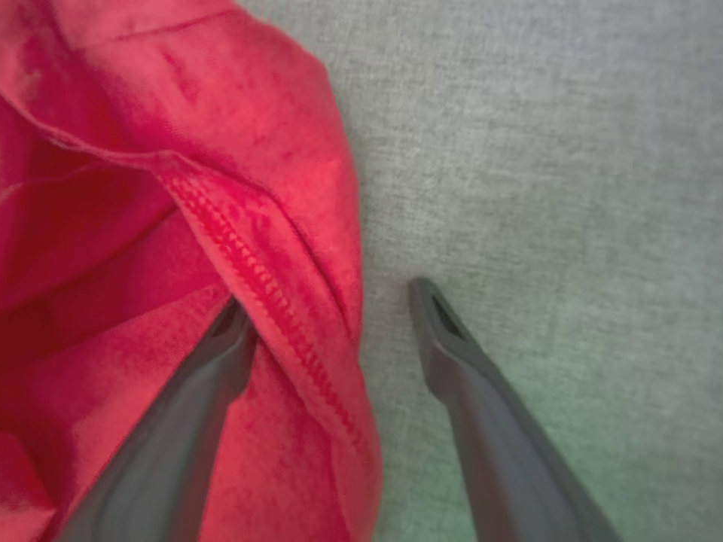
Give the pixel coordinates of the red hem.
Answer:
(244,257)

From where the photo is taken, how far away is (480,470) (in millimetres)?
68

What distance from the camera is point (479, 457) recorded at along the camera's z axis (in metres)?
0.07

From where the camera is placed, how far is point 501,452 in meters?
0.07

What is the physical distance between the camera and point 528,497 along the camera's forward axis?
0.193ft

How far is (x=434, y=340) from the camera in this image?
0.09 meters

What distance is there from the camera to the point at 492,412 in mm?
71

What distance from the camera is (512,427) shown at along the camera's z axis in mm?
68

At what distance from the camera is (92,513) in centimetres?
4.9
